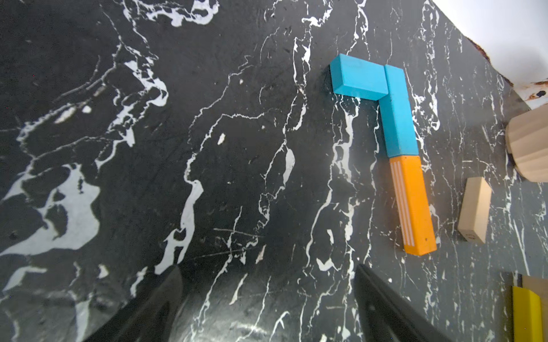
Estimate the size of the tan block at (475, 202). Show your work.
Real size ≈ 7.8 cm
Opposite edges: (470, 241), (479, 177)
Size in pixels = √((479 - 470)² + (241 - 177)²) = 65 px
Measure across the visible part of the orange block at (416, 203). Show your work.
Real size ≈ 3.0 cm
Opposite edges: (398, 207), (427, 202)
Size in pixels = √((427 - 398)² + (207 - 202)²) = 29 px
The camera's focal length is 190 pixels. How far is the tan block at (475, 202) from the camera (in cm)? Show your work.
Distance = focal length · real size / size in pixels = 190 · 7.8 / 65 = 22.8 cm
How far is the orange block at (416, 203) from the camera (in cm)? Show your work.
Distance = focal length · real size / size in pixels = 190 · 3.0 / 29 = 19.7 cm
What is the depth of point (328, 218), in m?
0.157
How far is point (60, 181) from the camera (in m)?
0.097
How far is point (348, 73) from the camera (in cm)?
17.5
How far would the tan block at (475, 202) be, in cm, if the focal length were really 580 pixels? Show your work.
Distance = focal length · real size / size in pixels = 580 · 7.8 / 65 = 69.6 cm
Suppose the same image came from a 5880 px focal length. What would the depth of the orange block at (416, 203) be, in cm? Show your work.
Distance = focal length · real size / size in pixels = 5880 · 3.0 / 29 = 608.3 cm
